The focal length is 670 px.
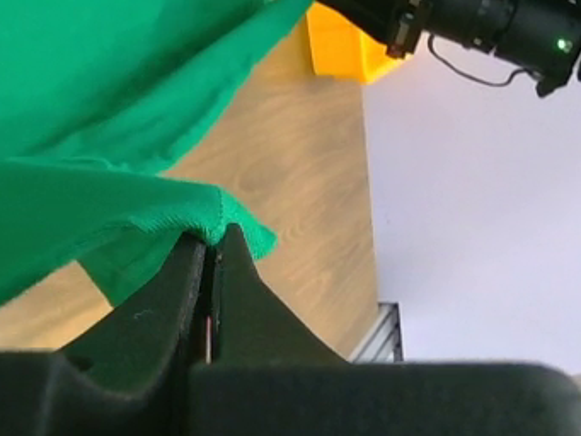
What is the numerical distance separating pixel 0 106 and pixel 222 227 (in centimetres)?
23.0

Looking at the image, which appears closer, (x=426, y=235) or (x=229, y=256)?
(x=229, y=256)

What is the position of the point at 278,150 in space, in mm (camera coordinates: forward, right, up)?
(641, -12, 65)

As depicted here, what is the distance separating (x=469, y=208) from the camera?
921 millimetres

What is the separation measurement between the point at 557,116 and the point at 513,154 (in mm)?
71

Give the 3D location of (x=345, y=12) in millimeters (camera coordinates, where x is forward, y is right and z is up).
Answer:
(550, 46, 172)

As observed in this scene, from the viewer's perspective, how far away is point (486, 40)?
49.1 centimetres

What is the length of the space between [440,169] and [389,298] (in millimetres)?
213

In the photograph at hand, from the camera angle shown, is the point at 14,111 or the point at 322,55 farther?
the point at 322,55

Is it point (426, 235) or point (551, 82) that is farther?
point (426, 235)

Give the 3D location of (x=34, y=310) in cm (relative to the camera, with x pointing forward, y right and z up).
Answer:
(35.0, -13.6, -4.9)

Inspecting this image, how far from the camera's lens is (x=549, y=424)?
0.03m

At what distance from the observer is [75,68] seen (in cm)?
36.9

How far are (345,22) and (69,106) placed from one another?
1.268 ft

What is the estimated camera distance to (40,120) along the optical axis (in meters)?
0.35

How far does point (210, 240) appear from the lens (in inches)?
5.15

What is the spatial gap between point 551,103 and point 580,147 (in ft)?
0.21

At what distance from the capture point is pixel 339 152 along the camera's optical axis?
809 mm

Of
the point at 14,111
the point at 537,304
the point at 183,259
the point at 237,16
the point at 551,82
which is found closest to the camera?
the point at 183,259

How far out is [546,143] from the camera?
864 millimetres

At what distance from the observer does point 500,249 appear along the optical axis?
36.37 inches

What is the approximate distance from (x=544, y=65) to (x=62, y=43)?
1.111ft

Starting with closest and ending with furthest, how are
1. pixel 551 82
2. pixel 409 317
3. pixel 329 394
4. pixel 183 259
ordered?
pixel 329 394 < pixel 183 259 < pixel 551 82 < pixel 409 317
